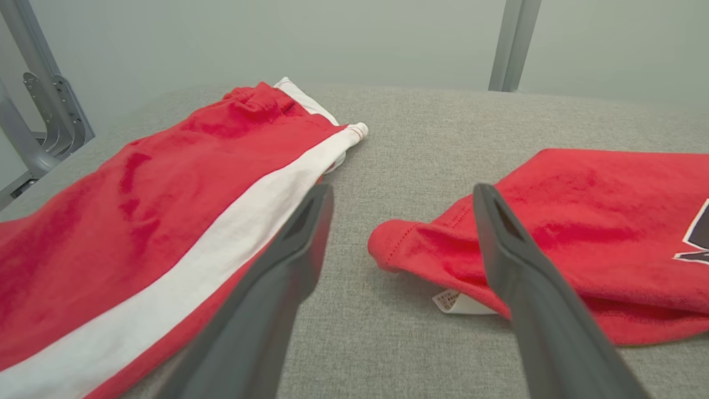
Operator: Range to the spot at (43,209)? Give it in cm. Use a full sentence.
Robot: From where the picture was taken, the spot at (43,209) is about 21.4 centimetres away.
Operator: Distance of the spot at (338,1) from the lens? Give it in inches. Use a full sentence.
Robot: The depth of the spot at (338,1) is 26.3 inches.
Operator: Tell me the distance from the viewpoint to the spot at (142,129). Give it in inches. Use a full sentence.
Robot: Measured from the camera, the spot at (142,129) is 15.0 inches away.
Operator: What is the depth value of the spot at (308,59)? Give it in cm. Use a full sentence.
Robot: The estimated depth of the spot at (308,59) from the camera is 75.4 centimetres.
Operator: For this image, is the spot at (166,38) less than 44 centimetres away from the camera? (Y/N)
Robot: N.
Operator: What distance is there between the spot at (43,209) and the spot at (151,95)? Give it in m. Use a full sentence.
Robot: The real-world distance between the spot at (43,209) and the spot at (151,95) is approximately 0.747 metres.
